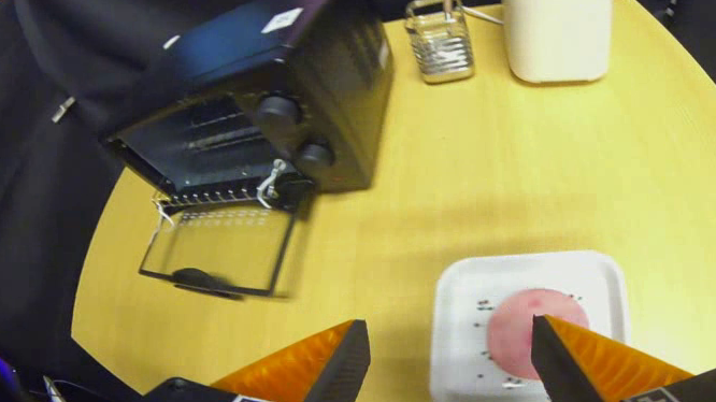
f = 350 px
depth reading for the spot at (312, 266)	37.0 cm
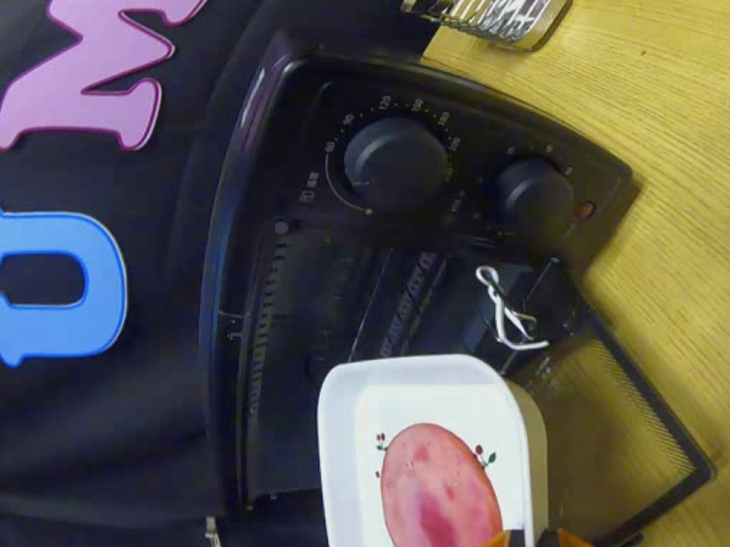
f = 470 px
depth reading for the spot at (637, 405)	21.2 cm
